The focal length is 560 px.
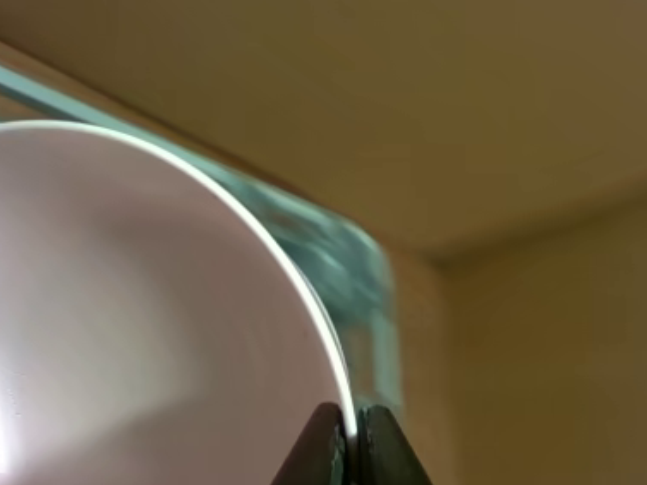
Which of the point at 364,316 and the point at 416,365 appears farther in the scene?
the point at 416,365

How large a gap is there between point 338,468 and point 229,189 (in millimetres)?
309

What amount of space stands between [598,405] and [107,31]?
568 millimetres

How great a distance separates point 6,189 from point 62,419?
0.185ft

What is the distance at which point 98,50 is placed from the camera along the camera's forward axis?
38.1 cm

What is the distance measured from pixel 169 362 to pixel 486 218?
532mm

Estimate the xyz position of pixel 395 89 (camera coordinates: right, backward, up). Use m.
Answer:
(0.056, -0.420, 0.117)

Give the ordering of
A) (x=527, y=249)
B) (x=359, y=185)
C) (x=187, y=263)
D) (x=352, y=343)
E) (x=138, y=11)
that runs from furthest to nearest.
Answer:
1. (x=527, y=249)
2. (x=359, y=185)
3. (x=352, y=343)
4. (x=138, y=11)
5. (x=187, y=263)

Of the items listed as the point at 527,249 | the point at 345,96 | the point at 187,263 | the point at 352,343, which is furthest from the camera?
the point at 527,249

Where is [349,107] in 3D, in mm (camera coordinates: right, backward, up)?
(21, -439, 107)

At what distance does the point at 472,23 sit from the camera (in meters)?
0.361

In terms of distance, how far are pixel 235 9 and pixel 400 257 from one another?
1.269 ft

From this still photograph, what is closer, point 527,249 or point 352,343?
point 352,343

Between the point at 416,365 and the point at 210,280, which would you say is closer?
the point at 210,280

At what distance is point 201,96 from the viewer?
424 mm

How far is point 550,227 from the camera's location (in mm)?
645

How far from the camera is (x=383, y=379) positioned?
1.412 feet

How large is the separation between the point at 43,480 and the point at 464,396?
0.599 metres

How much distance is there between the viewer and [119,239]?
0.130m

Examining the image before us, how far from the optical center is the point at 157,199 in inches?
4.87

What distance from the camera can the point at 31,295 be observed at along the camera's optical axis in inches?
5.25

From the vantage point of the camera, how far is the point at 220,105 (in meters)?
0.434

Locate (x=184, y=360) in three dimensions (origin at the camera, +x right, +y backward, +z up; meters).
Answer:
(-0.033, -0.136, -0.028)
